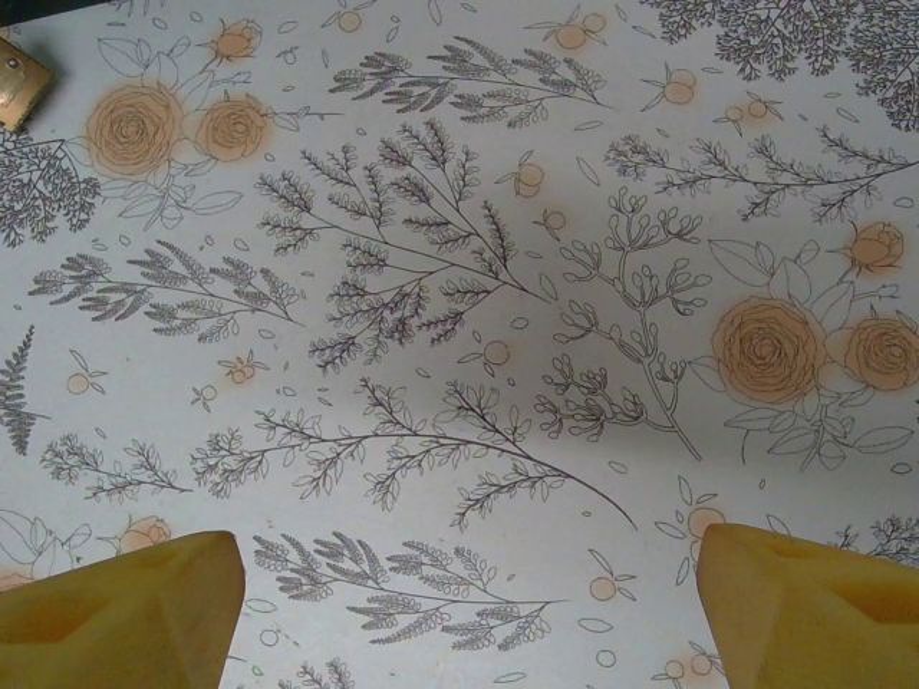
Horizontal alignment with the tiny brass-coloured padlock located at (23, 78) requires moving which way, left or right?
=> It's left for the tiny brass-coloured padlock located at (23, 78).
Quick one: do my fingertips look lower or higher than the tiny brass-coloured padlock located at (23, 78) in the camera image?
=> In the camera image, the fingertips appear lower than the tiny brass-coloured padlock located at (23, 78).
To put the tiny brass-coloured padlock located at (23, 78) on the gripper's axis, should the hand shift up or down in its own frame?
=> For pointing at the tiny brass-coloured padlock located at (23, 78), the required vertical shift in the gripper frame is up.
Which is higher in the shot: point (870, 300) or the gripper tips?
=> Point (870, 300) is higher in the shot.
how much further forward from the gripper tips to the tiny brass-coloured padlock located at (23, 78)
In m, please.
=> About 0.171 metres.
